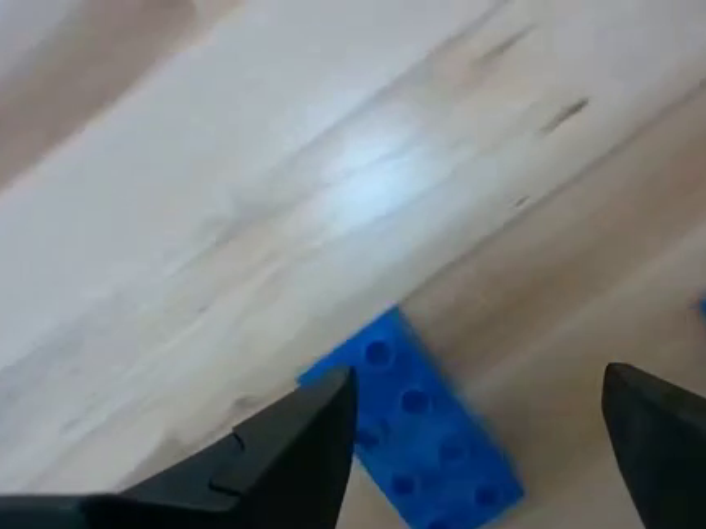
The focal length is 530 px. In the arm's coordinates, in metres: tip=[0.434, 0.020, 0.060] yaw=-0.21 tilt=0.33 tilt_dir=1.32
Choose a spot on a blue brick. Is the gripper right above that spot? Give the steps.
Blue brick: pixel (417, 431)
Going straight down, the gripper lands at: (462, 359)
Gap right in the picture ≈ -0.013 m
Gap up in the picture ≈ -0.019 m
Picture right, in the arm's axes = (cos(yaw), sin(yaw)) = (cos(-0.21), sin(-0.21)) = (0.978, -0.208)
Picture up, in the arm's axes = (-sin(yaw), cos(yaw)) = (0.208, 0.978)
Move = gap right · picture right + gap up · picture up = -0.013 · (0.978, -0.208) + (-0.019) · (0.208, 0.978) = (-0.017, -0.016) m
New position = tip + move = (0.434, 0.020) + (-0.017, -0.016) = (0.417, 0.004) m
Distance to move = √((-0.017)² + (-0.016)²) = 0.023 m
Lined up (within 0.02 m)? 0.023 ≥ 0.02, so no
